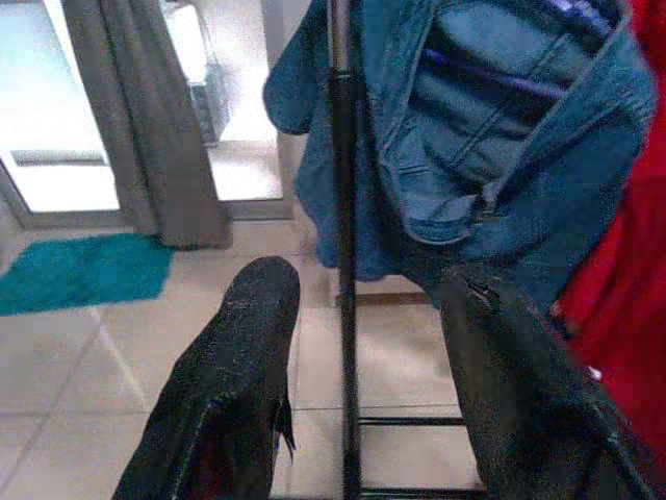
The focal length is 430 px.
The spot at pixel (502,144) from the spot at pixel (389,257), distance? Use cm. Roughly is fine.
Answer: Best guess: 20 centimetres.
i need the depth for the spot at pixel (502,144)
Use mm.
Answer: Roughly 368 millimetres.
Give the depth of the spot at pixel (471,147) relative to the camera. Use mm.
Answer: That's 388 millimetres.
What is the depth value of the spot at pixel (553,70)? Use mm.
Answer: That's 308 millimetres.
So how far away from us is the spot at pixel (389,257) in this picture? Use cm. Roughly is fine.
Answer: It's about 52 centimetres away.
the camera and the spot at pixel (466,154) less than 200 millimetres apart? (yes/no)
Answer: no
